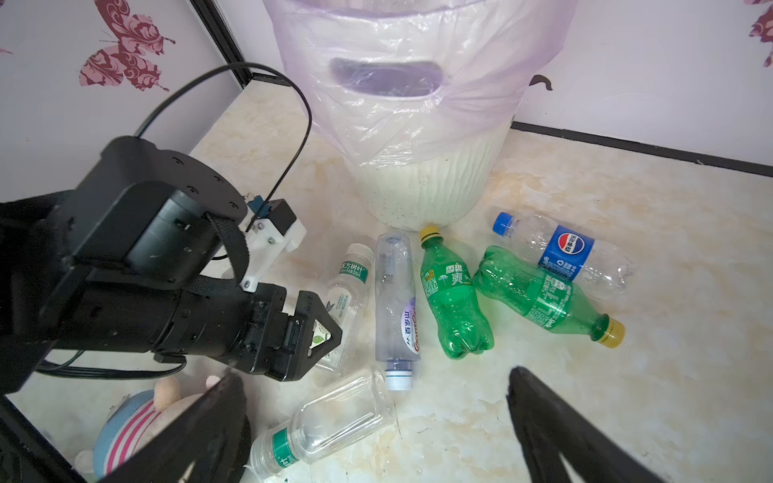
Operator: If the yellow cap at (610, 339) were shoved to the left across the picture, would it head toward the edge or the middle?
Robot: The middle
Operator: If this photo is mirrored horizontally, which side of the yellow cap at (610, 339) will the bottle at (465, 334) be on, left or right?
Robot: Right
